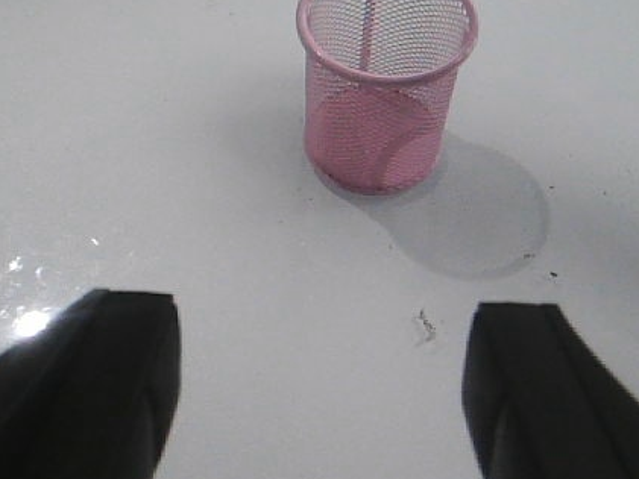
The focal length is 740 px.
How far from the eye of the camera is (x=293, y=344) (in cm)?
37.3

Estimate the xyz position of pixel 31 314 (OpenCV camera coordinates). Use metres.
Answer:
(-0.144, 0.037, 0.381)

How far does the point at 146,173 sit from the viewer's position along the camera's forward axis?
0.426 meters

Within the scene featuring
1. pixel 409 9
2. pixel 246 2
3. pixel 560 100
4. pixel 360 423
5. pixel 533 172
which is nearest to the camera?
pixel 360 423

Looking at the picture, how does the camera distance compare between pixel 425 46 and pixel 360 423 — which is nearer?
pixel 360 423

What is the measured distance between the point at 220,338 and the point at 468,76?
9.02 inches

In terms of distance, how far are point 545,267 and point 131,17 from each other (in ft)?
1.020

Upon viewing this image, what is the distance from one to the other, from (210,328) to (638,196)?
248 millimetres

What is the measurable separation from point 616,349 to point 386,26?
8.14 inches

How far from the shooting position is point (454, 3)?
367mm

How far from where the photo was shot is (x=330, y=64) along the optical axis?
1.101ft

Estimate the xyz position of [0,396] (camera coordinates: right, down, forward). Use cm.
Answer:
(-3.5, 1.7, 8.4)

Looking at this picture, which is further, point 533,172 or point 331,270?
point 533,172

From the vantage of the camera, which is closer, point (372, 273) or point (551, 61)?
point (372, 273)

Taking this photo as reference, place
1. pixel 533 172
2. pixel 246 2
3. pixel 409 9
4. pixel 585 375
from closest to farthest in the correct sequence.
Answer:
pixel 585 375, pixel 409 9, pixel 533 172, pixel 246 2

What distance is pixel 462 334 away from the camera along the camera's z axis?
1.236 ft

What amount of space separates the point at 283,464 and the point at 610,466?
0.279m

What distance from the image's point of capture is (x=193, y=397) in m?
0.360

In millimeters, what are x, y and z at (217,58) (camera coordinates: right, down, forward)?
(-66, -117, 474)

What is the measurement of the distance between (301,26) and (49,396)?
0.944ft

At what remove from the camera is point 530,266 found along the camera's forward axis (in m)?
0.397

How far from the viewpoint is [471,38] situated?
1.131 feet

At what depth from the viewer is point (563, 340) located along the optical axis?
0.333ft
